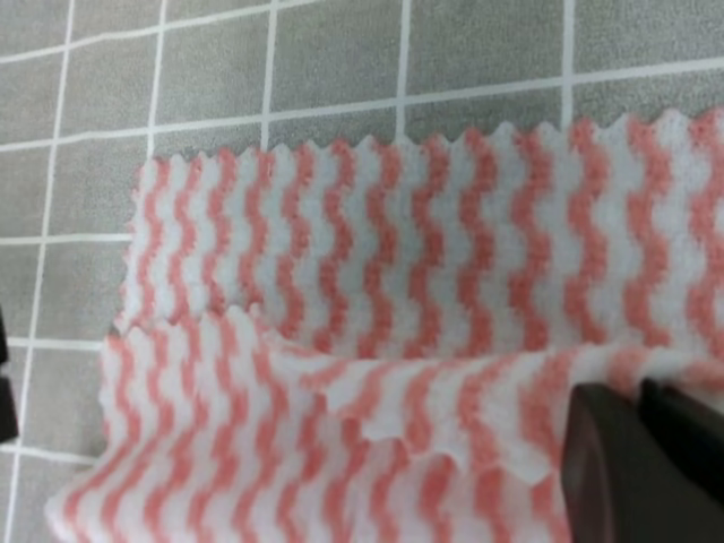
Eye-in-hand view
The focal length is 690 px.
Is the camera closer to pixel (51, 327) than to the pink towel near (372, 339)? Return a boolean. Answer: False
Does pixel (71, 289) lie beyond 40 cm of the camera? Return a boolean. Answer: False
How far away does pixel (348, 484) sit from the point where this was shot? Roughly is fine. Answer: 17 cm
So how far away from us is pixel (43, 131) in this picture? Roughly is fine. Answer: 27 cm
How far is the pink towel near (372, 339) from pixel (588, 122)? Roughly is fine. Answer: 8 cm
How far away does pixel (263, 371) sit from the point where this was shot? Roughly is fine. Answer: 20 cm
